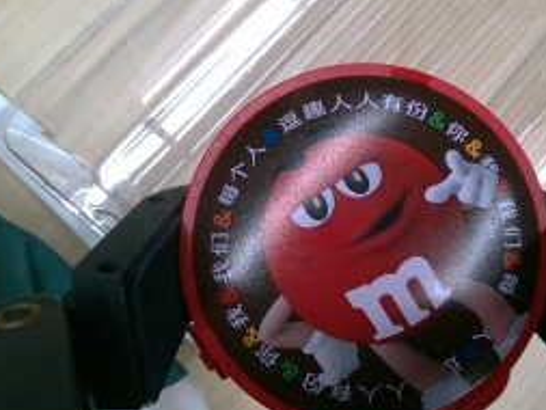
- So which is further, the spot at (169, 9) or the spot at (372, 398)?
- The spot at (169, 9).
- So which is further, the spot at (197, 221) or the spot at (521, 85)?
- The spot at (521, 85).
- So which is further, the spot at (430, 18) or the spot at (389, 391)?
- The spot at (430, 18).
